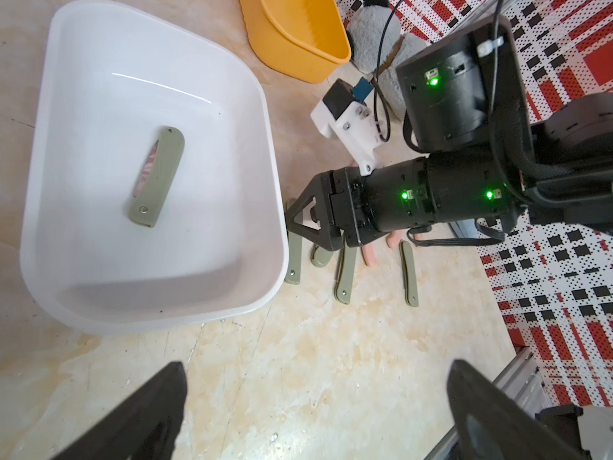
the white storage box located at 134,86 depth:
27 cm
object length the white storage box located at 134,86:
25 cm
